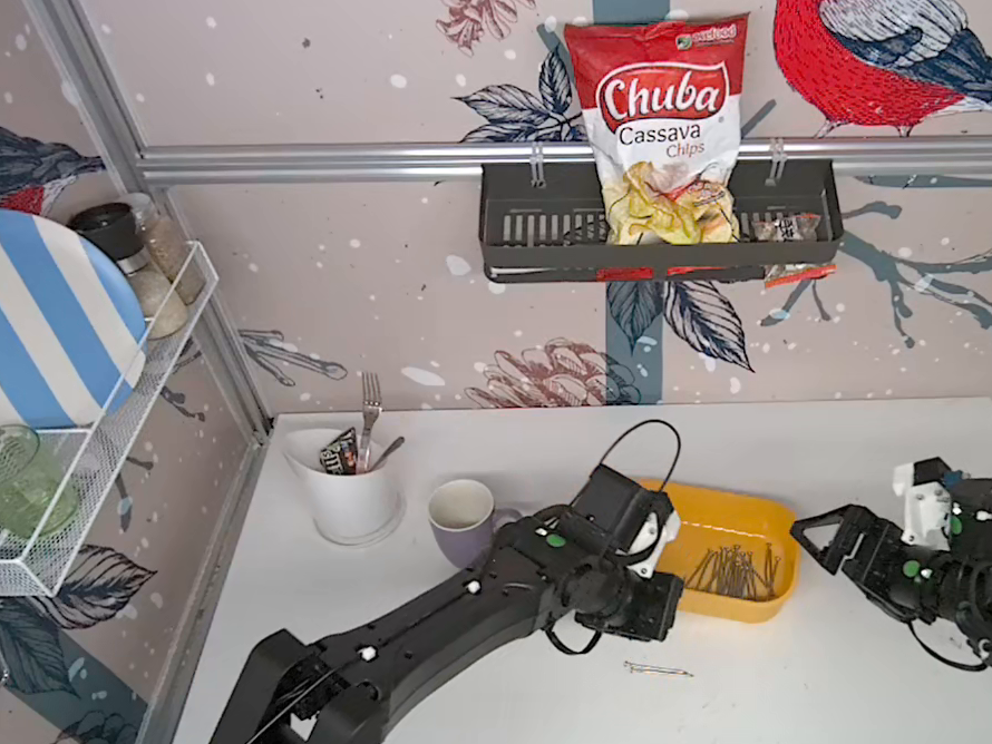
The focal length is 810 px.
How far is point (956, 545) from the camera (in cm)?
66.6
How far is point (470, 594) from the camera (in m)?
0.57
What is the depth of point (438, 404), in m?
1.28
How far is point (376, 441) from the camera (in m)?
1.07
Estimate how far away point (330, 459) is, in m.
1.06
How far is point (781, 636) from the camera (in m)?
1.00
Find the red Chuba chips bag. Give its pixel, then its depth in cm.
(671, 176), 86.9 cm
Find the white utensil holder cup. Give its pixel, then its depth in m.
(349, 505), 1.019 m
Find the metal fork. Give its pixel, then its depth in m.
(368, 384), 1.073 m
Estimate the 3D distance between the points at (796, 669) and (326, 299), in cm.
80.3
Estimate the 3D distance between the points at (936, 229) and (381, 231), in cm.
73.2
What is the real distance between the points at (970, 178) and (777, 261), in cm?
31.7
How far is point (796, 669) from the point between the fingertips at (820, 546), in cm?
20.8
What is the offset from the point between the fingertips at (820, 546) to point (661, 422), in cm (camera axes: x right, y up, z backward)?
-17.1, 12.1, 9.4
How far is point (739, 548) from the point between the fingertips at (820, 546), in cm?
24.2
